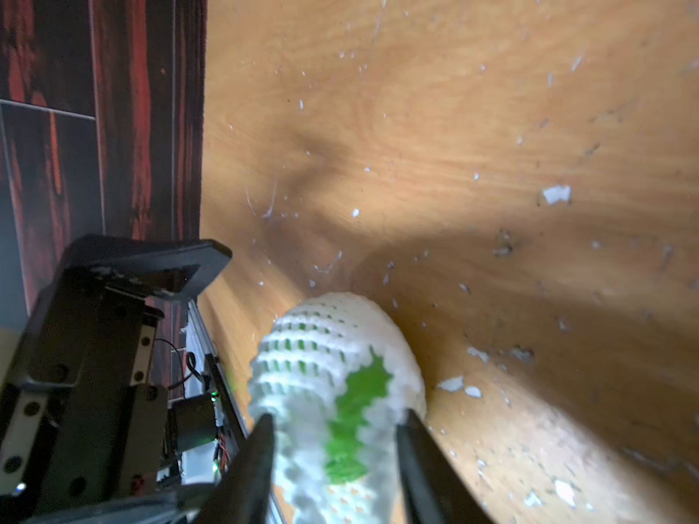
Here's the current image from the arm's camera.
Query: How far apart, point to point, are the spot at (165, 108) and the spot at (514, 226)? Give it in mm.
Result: 640 mm
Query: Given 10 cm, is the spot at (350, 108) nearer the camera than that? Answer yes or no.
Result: no
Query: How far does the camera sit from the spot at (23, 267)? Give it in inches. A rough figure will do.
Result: 19 in
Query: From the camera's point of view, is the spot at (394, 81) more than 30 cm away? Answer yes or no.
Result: no
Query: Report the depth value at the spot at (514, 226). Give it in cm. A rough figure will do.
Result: 11 cm
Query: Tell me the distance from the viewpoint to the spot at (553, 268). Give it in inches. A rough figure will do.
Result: 4 in
